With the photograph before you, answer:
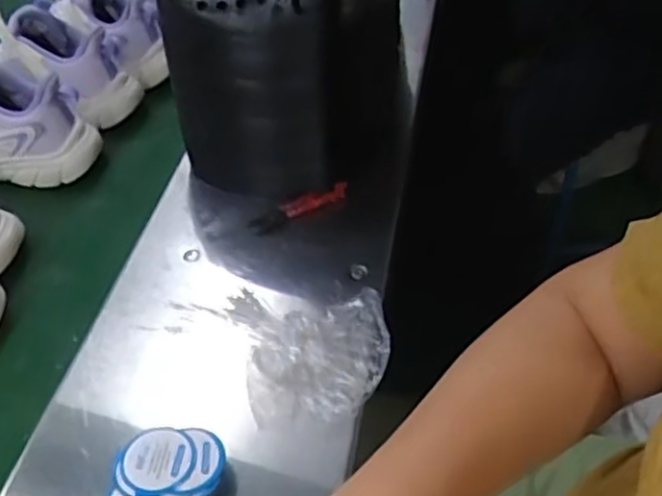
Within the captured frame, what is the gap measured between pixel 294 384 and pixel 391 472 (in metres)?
0.216

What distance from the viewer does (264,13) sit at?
575mm

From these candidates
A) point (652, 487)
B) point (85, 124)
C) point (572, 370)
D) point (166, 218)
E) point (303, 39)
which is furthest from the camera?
point (85, 124)

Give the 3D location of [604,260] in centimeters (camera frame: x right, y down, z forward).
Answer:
(15.6, 0.7, 39.0)

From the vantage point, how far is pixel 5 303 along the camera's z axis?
0.619 metres

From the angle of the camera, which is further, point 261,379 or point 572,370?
point 261,379

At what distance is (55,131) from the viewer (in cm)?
70.6

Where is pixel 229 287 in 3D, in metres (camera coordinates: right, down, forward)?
(-0.087, 0.034, 0.597)

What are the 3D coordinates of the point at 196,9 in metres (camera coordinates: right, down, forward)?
(-0.113, -0.202, 0.585)

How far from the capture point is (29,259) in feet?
2.168

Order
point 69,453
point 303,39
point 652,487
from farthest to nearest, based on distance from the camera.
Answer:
point 303,39 > point 69,453 > point 652,487

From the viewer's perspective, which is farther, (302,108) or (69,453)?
(302,108)

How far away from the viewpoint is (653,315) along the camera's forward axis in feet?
1.078

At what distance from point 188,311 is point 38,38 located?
408 millimetres

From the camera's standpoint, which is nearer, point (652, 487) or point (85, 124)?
point (652, 487)

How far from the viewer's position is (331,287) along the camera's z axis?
60.2 cm

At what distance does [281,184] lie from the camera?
2.174 feet

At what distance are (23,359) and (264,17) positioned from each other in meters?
0.356

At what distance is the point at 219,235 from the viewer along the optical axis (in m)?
0.644

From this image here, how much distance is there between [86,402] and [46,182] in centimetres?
30.3

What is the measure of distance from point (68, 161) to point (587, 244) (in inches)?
41.10

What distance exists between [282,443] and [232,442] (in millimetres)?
37

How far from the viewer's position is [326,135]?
65.8 centimetres
